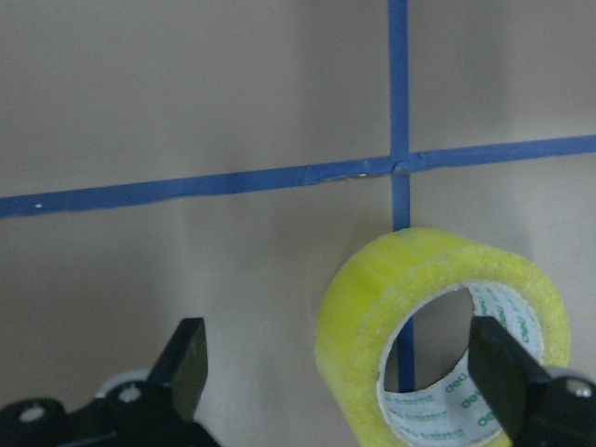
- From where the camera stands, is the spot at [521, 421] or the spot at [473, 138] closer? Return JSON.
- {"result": "spot at [521, 421]"}
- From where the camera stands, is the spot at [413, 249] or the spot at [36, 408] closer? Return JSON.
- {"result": "spot at [36, 408]"}
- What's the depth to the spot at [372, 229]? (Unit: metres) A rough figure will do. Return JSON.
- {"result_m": 0.22}
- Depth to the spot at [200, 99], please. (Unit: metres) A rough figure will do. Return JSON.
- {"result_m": 0.20}
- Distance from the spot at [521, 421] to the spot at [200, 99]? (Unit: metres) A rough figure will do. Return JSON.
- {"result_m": 0.17}
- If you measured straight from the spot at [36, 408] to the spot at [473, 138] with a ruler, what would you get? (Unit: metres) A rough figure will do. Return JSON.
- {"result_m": 0.22}
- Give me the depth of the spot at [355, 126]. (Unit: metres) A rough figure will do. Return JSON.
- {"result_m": 0.21}
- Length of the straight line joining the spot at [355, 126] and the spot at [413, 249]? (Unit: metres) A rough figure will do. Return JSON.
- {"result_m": 0.07}
